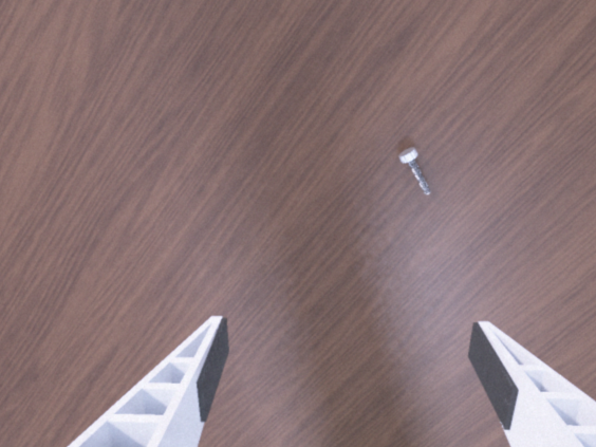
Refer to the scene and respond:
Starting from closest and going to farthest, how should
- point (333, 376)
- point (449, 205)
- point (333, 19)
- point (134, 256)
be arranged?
point (333, 19), point (449, 205), point (134, 256), point (333, 376)

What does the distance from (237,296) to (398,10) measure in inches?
9.32

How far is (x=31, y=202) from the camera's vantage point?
328mm

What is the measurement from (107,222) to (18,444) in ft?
0.891

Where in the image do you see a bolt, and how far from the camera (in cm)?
(409, 159), 29.3 cm

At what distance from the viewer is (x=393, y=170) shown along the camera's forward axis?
309 mm

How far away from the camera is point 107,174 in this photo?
31.8 centimetres

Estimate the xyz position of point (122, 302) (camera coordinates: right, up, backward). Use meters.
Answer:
(-0.145, -0.066, -0.360)

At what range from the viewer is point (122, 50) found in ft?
0.935

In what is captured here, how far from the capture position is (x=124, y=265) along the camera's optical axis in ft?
1.137

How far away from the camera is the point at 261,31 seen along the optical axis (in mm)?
277

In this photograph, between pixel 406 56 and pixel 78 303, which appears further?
pixel 78 303

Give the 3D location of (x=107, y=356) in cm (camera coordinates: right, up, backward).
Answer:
(-16.7, -11.7, -38.3)

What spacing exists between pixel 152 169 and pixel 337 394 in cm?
25.1

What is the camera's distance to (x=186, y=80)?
291mm

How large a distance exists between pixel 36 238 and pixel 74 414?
0.184 metres

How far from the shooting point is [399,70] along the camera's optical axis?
0.928ft

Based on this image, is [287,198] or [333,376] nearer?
[287,198]
